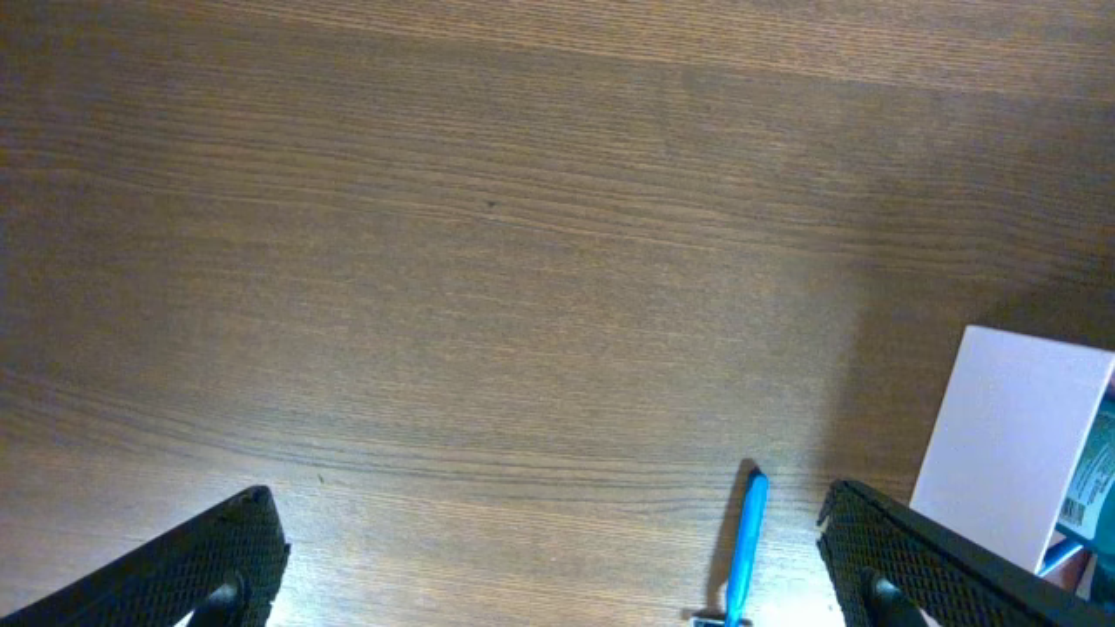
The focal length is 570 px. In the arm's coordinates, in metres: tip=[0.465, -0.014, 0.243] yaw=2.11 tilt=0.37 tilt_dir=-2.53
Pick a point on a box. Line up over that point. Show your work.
Box: pixel (1028, 382)
Where the gripper would land: (568, 333)
Error right in the picture ≈ 0.229 m
Error up in the picture ≈ -0.012 m
Picture right, in the arm's axes = (cos(yaw), sin(yaw)) = (cos(2.11), sin(2.11)) = (-0.513, 0.858)
Picture up, in the arm's axes = (-sin(yaw), cos(yaw)) = (-0.858, -0.513)
Move = error right * picture right + error up * picture up = 0.229 * (-0.513, 0.858) + (-0.012) * (-0.858, -0.513) = (-0.107, 0.203) m
Target = tip + move = (0.465, -0.014) + (-0.107, 0.203) = (0.358, 0.189) m
Length of the move = sqrt((-0.107)^2 + 0.203^2) = 0.229 m
Lined up to begin with (within 0.02 m)? 0.229 >= 0.02, so no
